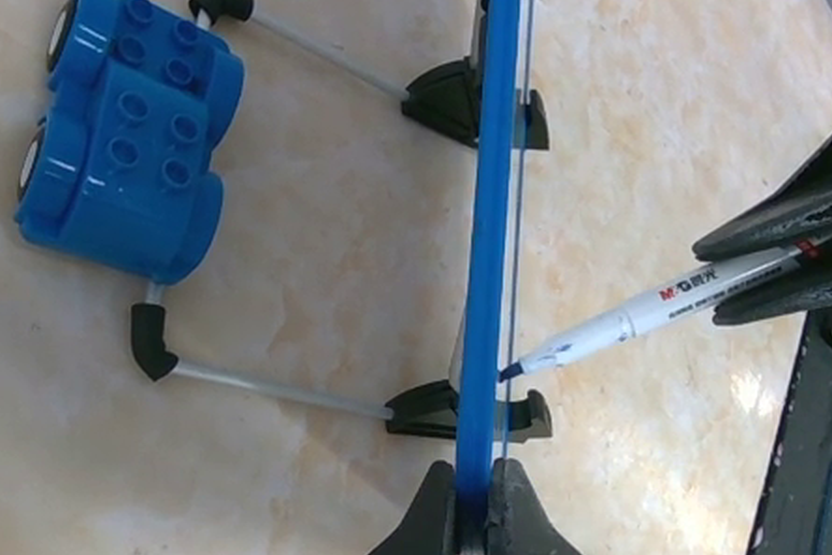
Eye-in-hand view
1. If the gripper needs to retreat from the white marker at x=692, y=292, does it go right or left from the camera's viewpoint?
Left
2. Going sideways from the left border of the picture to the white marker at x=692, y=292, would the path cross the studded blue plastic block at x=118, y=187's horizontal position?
Yes
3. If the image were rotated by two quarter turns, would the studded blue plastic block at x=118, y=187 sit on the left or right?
Right
